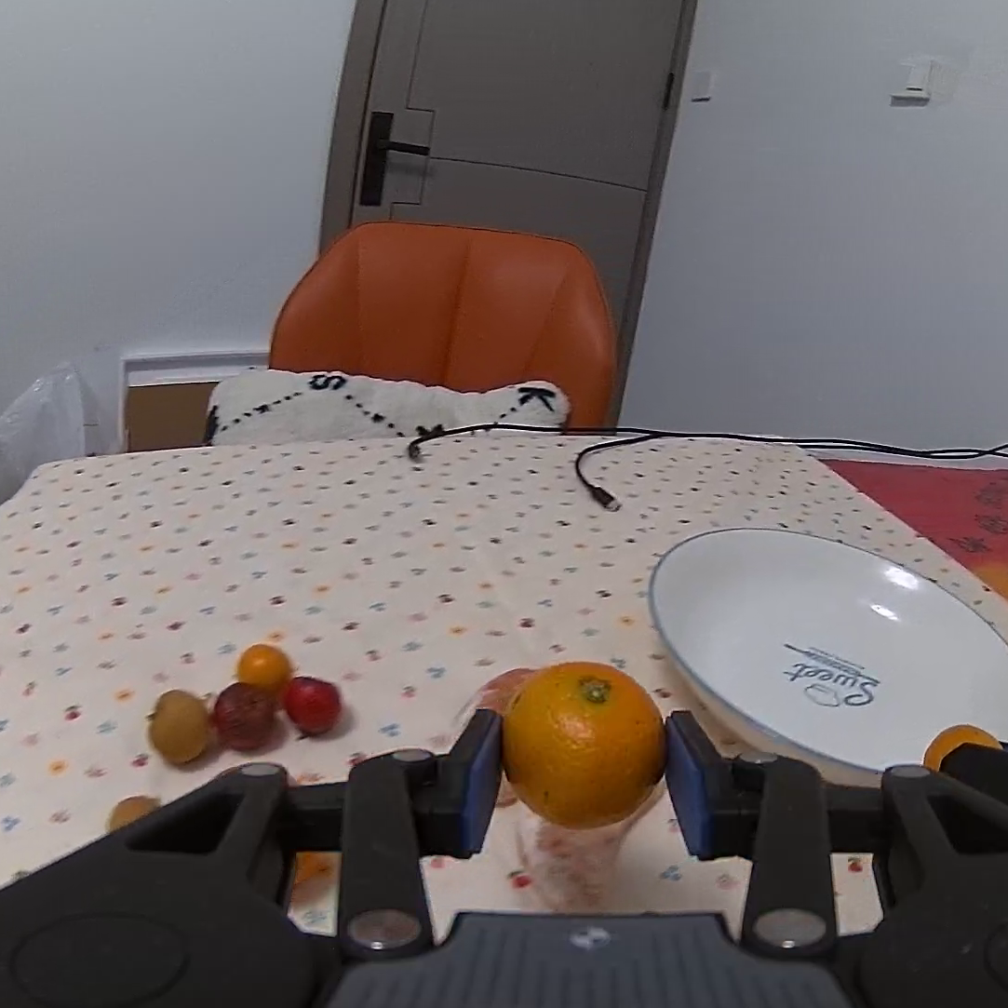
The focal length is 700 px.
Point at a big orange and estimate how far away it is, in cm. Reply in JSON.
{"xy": [582, 732], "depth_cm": 14.1}
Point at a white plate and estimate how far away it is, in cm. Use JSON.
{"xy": [819, 648], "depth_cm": 36.8}
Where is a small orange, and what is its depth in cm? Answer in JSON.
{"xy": [266, 669], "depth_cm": 25.7}
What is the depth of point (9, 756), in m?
0.197
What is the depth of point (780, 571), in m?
0.400
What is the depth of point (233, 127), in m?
1.214
